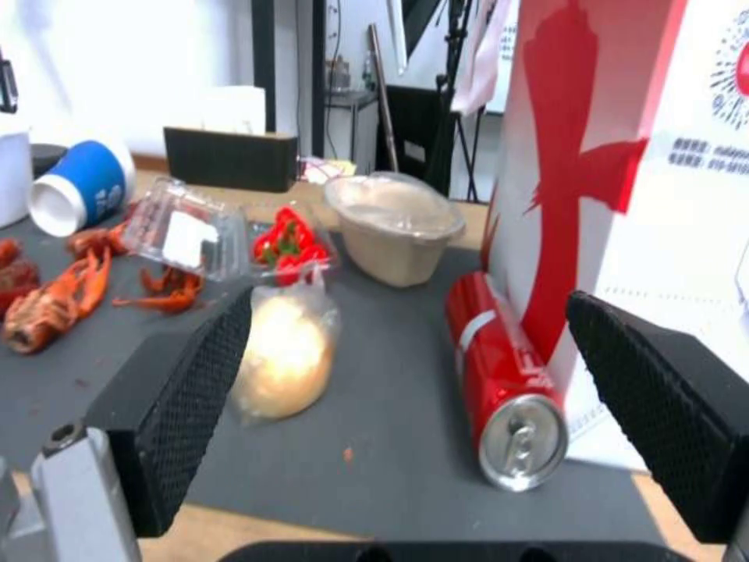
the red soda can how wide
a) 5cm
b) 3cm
a

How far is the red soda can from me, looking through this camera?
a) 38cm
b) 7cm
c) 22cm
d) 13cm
c

